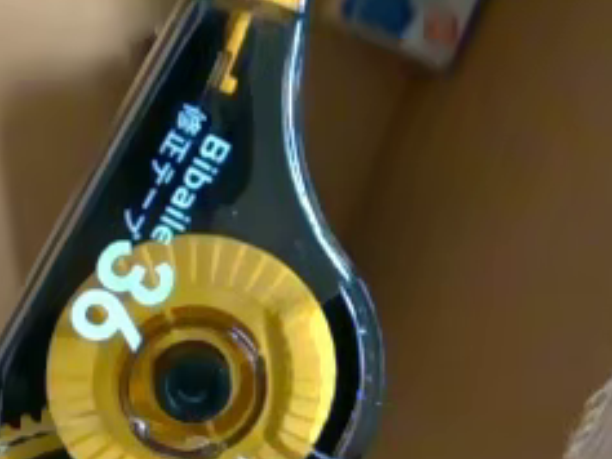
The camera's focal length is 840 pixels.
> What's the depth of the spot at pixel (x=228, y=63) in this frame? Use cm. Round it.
About 9 cm.
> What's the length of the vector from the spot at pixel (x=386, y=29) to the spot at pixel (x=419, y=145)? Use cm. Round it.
About 3 cm.
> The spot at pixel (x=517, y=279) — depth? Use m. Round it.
About 0.17 m.
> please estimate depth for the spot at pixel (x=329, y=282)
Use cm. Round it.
About 9 cm.
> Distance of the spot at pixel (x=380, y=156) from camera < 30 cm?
Yes.
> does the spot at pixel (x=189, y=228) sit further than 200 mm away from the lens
No.
